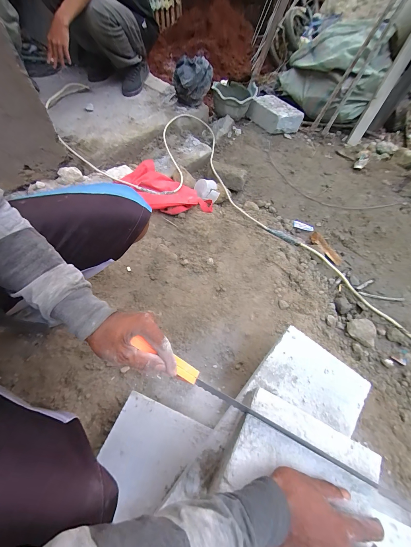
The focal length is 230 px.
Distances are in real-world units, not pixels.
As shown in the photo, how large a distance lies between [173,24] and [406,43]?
67.29 inches

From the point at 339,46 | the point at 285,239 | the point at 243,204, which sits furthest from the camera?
the point at 339,46

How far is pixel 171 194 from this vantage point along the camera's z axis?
0.959m

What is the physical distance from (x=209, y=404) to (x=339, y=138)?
5.111 feet

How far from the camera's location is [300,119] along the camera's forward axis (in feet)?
4.182

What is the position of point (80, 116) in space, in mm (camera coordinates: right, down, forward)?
(-665, -838, 1224)

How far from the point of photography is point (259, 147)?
1.240 metres

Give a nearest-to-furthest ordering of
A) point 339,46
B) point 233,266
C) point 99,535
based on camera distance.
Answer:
point 99,535 → point 233,266 → point 339,46

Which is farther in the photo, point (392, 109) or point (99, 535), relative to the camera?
point (392, 109)

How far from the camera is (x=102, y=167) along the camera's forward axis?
3.384 feet

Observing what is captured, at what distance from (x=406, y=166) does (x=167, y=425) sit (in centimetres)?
155.3

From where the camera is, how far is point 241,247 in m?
0.904

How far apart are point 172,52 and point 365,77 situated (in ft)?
4.037

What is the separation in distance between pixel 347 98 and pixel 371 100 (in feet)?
0.528

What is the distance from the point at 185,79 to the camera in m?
1.106

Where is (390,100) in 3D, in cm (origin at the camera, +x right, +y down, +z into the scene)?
(99.0, -92.8, 123.5)

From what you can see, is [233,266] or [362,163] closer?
[233,266]

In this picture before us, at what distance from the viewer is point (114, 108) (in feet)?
4.036

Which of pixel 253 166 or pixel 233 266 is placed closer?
pixel 233 266

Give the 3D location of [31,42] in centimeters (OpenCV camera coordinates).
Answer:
(-110.3, -147.2, 146.4)

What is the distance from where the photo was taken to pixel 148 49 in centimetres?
129.5

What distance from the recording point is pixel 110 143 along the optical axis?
102.2 centimetres

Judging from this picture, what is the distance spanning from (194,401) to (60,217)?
1.709 ft
